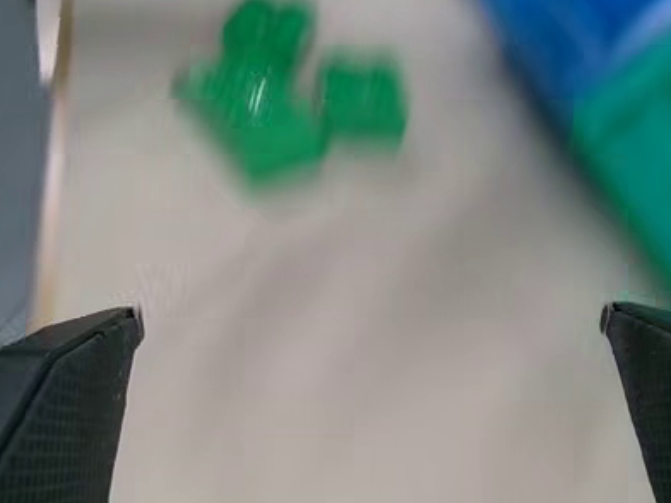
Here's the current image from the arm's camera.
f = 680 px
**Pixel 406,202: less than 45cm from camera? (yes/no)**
Yes

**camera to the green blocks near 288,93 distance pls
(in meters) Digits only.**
0.256

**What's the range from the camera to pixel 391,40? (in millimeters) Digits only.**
319

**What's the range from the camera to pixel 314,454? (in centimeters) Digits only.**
17.5

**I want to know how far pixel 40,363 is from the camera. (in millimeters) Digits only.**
73

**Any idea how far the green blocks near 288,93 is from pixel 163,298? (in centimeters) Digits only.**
9.5

